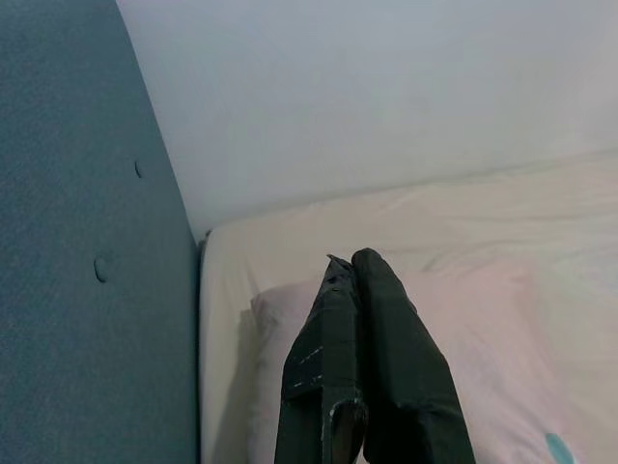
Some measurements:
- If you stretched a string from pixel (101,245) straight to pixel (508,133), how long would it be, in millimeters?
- 902mm
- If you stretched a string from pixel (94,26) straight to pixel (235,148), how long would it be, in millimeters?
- 359mm
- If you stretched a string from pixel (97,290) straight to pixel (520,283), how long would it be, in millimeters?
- 504mm
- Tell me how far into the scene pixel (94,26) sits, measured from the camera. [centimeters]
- 47.4cm
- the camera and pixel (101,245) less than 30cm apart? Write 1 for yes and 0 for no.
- 0
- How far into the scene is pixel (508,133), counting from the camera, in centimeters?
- 92.8cm
